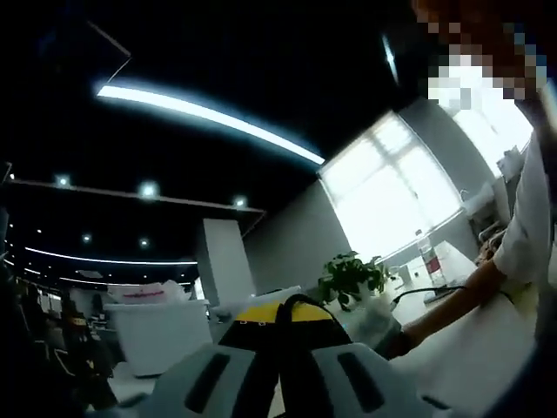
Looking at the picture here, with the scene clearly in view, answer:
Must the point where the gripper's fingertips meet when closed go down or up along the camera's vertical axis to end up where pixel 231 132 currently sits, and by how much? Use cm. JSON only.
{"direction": "up", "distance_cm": 109.4}

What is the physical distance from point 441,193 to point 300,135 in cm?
213.6

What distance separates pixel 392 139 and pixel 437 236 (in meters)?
1.478

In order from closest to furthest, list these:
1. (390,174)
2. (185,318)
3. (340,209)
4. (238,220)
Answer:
(185,318) → (390,174) → (340,209) → (238,220)

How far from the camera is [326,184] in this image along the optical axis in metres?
2.999

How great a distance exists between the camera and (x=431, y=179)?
1767 millimetres

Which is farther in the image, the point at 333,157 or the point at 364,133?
the point at 333,157

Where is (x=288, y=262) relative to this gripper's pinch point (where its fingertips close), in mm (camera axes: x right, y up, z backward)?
(66, -895, -3259)

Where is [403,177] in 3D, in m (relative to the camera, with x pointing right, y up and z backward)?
(1.584, 0.471, -2.062)

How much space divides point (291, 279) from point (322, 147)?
2.409 meters

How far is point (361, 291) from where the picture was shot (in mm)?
873

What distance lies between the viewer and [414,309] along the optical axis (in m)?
0.399

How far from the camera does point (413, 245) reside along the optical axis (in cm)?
185.4

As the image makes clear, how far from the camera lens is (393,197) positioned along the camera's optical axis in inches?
84.65

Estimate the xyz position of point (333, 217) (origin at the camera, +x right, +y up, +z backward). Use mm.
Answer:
(759, -76, -2800)

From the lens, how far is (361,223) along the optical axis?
2472 mm

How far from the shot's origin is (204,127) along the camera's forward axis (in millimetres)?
1978

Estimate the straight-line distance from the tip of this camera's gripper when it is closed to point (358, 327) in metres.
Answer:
0.153

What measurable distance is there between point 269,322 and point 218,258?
9.734 ft

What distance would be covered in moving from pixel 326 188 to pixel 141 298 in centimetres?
289.5

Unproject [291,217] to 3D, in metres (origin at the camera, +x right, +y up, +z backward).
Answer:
(0.113, -0.092, -3.473)

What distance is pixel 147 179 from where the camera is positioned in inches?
86.52

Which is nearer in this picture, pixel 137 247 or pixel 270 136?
pixel 270 136

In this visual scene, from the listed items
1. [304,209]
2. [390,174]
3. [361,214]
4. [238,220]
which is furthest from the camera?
[238,220]

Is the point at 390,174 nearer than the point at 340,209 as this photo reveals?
Yes

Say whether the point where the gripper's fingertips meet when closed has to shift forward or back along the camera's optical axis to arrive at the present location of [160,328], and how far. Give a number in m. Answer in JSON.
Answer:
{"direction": "forward", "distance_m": 0.292}

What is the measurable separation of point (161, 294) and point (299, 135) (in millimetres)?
2588
